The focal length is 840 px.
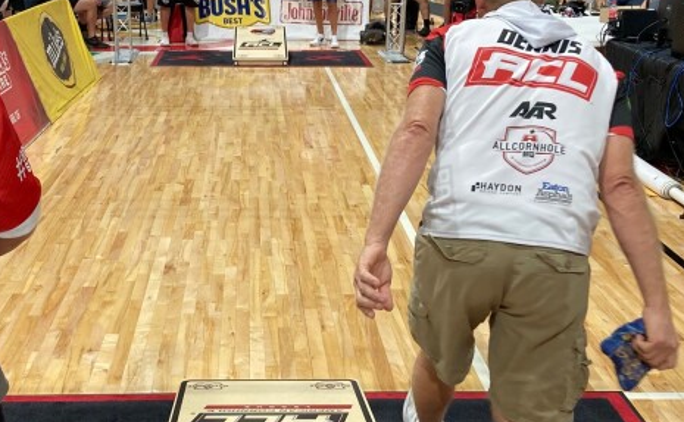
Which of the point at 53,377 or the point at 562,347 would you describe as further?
the point at 53,377

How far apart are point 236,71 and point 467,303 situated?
885 centimetres

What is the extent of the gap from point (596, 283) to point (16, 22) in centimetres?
560

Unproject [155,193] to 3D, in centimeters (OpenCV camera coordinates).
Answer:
(-139, -13, 618)

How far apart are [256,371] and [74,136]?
4.54m

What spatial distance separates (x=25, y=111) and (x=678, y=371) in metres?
5.82

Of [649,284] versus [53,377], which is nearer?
[649,284]

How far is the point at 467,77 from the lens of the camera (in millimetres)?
2356

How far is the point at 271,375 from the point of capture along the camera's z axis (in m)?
3.81

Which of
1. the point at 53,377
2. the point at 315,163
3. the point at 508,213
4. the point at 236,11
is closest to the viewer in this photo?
the point at 508,213

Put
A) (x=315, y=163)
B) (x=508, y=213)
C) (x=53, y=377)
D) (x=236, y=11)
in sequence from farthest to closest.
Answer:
(x=236, y=11)
(x=315, y=163)
(x=53, y=377)
(x=508, y=213)

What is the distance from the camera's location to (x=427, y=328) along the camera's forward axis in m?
2.56

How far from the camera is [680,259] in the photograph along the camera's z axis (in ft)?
17.9

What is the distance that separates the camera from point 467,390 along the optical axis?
383 cm

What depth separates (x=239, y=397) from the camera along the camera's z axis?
310cm

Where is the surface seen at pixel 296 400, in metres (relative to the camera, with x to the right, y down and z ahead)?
(-0.17, 0.68, 3.09)

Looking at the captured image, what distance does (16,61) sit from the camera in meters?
7.47

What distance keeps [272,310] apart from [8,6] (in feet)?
29.4

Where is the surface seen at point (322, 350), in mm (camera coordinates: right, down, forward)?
(-98, 657, 4071)

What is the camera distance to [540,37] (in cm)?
233

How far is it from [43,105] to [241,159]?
237cm

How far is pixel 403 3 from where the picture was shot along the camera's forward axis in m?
11.4
